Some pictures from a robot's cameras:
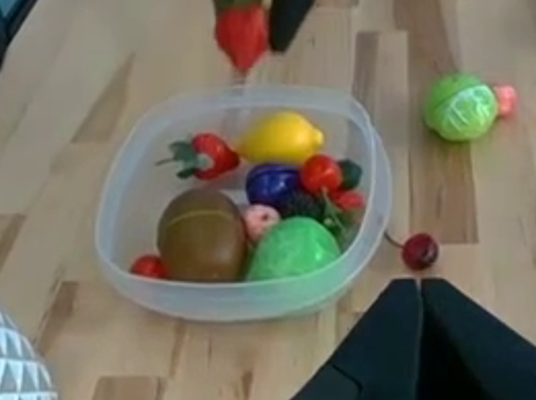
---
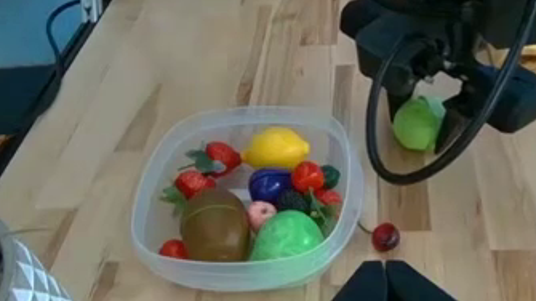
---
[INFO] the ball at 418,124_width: 4.2 centimeters
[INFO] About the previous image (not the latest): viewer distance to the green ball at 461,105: 45.0 centimeters
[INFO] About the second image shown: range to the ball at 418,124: 45.0 centimeters
